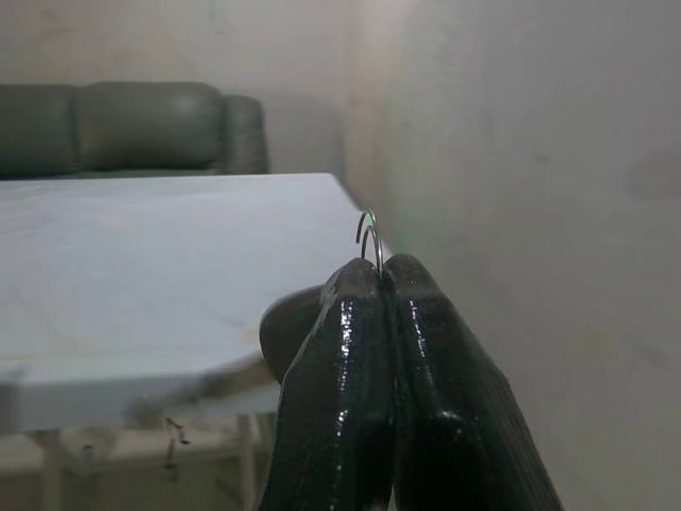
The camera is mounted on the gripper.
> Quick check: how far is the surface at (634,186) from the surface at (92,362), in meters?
around 0.477 m
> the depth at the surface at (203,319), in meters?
around 0.356 m
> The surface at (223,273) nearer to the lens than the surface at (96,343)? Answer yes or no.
no
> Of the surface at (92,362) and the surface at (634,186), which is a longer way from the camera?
the surface at (634,186)
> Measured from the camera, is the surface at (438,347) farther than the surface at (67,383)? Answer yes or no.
no
